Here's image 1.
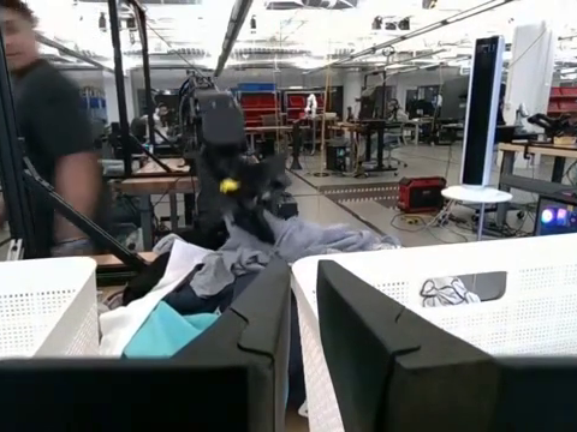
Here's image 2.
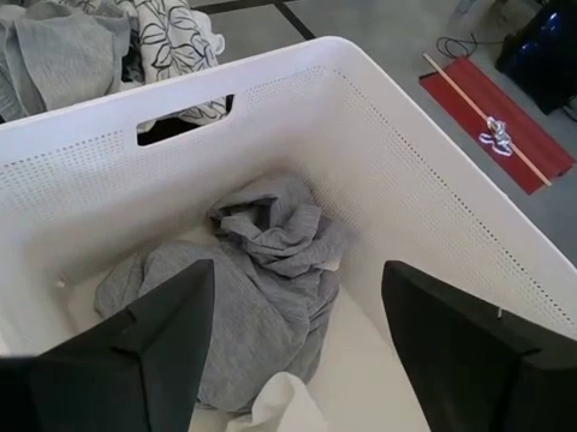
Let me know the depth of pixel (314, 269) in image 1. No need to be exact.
It's 0.3 m away.
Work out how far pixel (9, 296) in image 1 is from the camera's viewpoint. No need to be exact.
0.3 m.
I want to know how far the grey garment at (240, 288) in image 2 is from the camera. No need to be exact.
0.4 m or so.
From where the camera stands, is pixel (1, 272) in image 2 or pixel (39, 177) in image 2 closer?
That would be pixel (1, 272) in image 2.
